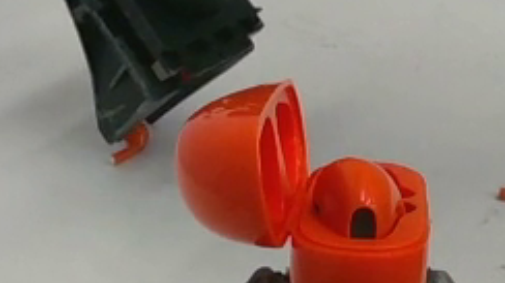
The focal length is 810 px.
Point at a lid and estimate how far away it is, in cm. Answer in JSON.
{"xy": [243, 153], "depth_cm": 11.7}
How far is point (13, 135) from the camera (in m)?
0.49
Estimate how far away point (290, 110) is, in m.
0.13
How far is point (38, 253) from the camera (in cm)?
40.5
